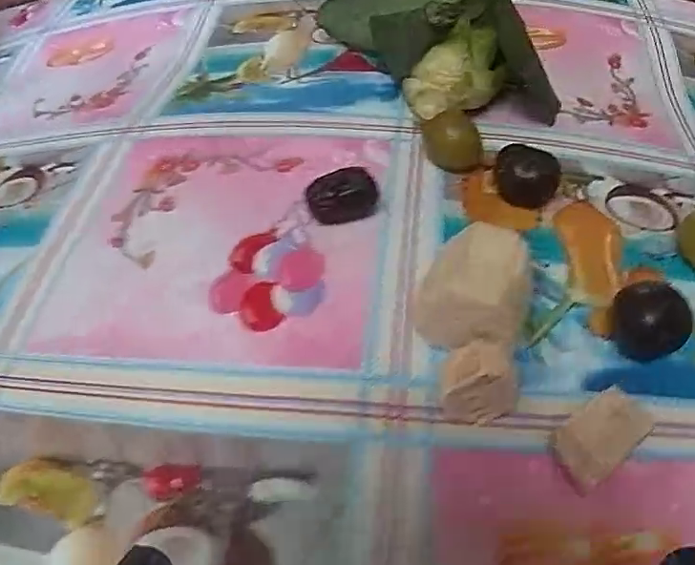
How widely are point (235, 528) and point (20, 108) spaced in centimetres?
30.8

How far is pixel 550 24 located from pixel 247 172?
21.5 centimetres

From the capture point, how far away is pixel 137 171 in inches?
9.92

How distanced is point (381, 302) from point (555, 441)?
0.241ft

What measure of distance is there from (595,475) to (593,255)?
10.0 centimetres

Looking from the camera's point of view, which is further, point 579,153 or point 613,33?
point 613,33

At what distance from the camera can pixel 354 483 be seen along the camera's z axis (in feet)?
0.49

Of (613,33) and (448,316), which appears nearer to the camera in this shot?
(448,316)

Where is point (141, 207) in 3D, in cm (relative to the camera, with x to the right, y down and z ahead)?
(-8.5, -3.3, 23.3)

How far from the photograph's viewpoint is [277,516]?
0.14 m

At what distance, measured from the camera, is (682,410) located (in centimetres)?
15.8

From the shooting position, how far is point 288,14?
1.137 ft

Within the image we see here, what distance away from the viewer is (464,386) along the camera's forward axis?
0.490 feet

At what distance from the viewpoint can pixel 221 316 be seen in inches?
7.48

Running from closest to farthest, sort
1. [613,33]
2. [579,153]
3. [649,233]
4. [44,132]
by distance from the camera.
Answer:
[649,233], [579,153], [44,132], [613,33]

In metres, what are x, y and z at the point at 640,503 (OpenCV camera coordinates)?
(0.080, 0.059, 0.138)

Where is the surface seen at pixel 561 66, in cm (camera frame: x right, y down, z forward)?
(11.8, -12.8, 30.6)

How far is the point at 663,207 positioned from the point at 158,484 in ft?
0.73

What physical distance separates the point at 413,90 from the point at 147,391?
0.17 metres

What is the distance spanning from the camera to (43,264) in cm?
21.6

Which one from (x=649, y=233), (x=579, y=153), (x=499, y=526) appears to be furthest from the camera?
(x=579, y=153)

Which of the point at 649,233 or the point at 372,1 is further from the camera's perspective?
the point at 372,1

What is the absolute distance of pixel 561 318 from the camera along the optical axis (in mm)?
184
